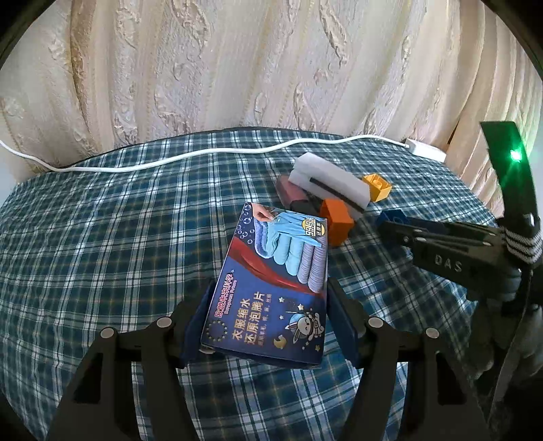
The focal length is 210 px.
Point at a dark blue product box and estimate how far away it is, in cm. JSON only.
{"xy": [266, 314], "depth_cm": 9.1}
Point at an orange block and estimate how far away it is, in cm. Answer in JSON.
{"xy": [332, 209], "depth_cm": 17.5}
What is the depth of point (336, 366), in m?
0.110
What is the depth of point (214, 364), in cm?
10.6
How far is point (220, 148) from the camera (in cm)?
28.4
